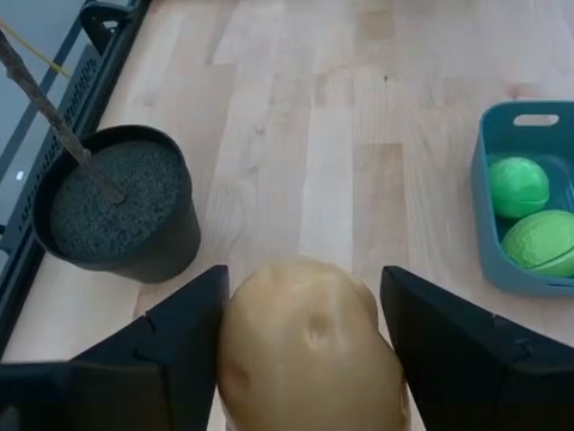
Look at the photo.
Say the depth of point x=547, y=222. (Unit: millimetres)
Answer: That's 282 millimetres.
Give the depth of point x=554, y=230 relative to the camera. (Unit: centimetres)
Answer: Roughly 27.8 centimetres from the viewpoint.
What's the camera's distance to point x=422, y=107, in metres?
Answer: 0.402 metres or so.
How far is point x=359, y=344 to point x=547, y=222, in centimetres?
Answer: Roughly 26.6 centimetres in a straight line.
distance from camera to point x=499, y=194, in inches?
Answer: Estimated at 12.0 inches.
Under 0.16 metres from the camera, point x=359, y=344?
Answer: yes
